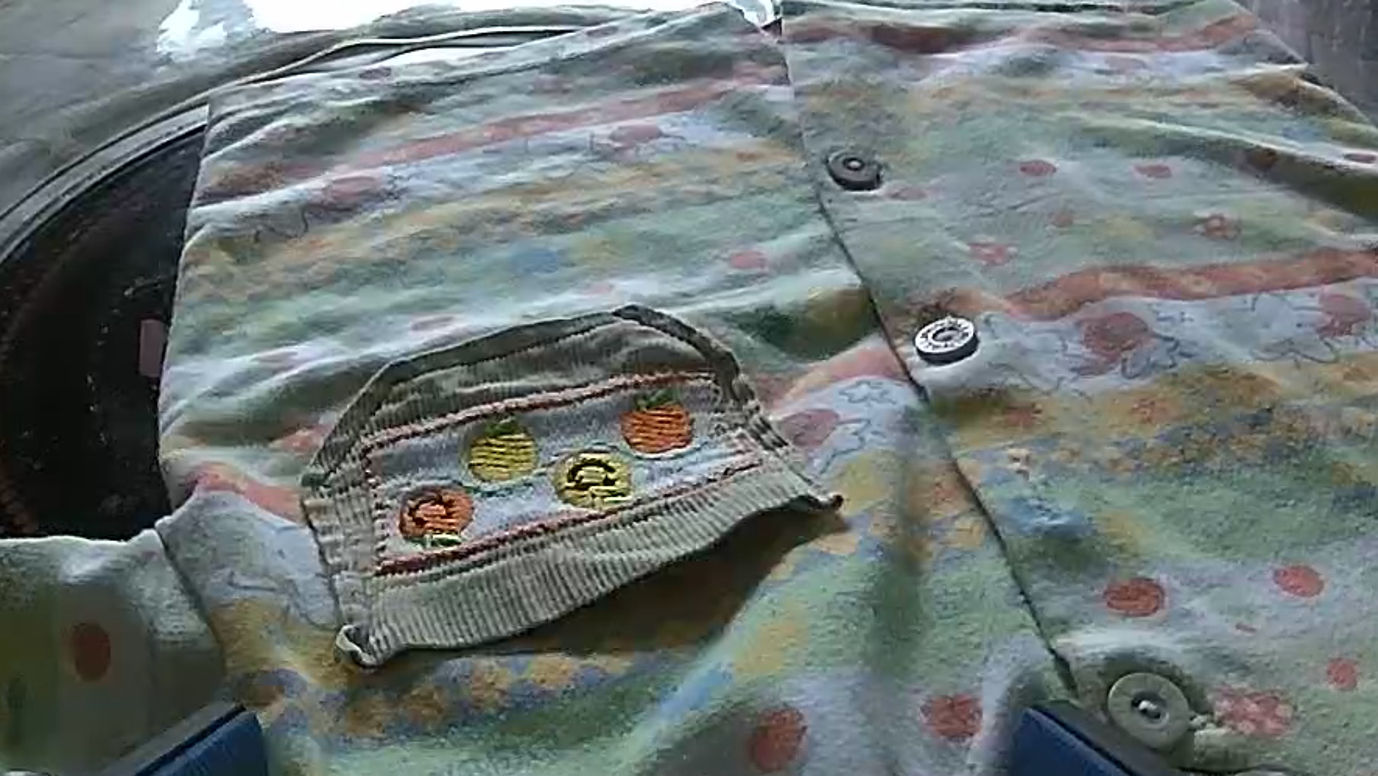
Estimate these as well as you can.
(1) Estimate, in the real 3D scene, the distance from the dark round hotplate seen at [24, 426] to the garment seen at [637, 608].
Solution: About 14.4 centimeters.
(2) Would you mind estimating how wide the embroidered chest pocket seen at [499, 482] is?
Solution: About 8.2 centimeters.
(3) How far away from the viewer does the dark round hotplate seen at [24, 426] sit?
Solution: About 22.6 centimeters.
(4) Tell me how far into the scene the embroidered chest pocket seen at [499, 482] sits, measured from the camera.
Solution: About 20.0 centimeters.
